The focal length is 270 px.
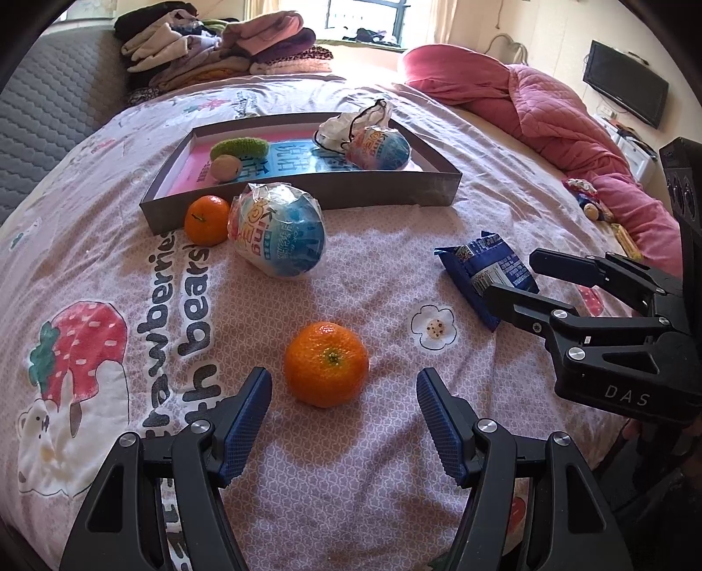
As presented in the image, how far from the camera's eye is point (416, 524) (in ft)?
0.29

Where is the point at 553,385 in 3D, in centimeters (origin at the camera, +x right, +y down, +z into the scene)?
(14.2, 5.8, 13.9)

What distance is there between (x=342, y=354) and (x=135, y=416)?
122mm

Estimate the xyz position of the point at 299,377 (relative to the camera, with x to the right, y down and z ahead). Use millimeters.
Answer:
(-21, 33, 115)

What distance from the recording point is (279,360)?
13.8 cm

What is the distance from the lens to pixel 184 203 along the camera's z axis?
18.1cm

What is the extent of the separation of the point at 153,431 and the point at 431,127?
1.934 feet

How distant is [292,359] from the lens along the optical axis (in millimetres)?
119

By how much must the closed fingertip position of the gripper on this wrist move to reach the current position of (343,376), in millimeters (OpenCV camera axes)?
(-1, -2, -14)

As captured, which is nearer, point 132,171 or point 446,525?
point 446,525

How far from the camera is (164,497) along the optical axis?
0.08 meters

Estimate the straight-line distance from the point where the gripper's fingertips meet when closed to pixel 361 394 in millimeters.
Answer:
15

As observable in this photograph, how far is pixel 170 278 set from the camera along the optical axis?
0.534 ft

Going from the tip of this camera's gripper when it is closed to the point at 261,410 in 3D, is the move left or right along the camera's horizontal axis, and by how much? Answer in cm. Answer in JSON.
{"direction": "left", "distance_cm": 3.5}

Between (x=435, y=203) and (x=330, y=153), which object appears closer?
(x=435, y=203)

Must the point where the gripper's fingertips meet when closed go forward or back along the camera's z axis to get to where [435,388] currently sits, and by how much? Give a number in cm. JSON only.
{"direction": "back", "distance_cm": 3.2}

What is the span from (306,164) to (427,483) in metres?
0.30

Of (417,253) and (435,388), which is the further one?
(417,253)

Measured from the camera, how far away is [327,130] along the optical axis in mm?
269

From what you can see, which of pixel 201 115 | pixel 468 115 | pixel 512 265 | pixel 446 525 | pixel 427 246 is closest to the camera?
pixel 446 525

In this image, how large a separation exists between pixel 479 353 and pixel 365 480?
0.329 ft

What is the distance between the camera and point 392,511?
0.09 metres

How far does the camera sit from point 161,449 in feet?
0.20

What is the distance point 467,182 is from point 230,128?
1.123ft

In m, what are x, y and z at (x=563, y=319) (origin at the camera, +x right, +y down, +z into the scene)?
(0.093, 0.008, 0.089)

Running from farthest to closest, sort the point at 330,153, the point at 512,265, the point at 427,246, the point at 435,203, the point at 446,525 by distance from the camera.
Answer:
the point at 330,153, the point at 435,203, the point at 427,246, the point at 512,265, the point at 446,525

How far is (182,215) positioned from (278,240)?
4.88 inches
